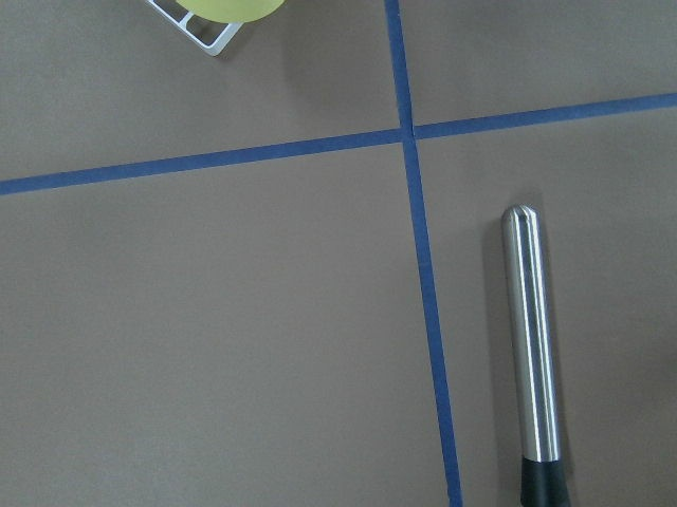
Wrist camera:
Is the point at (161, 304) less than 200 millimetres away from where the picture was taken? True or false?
False

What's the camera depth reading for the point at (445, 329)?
Looks like 351 millimetres.

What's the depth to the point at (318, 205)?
I'd estimate 349 millimetres.

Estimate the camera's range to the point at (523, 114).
Roughly 348 millimetres from the viewpoint.

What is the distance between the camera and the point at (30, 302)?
I'd say 350 millimetres.

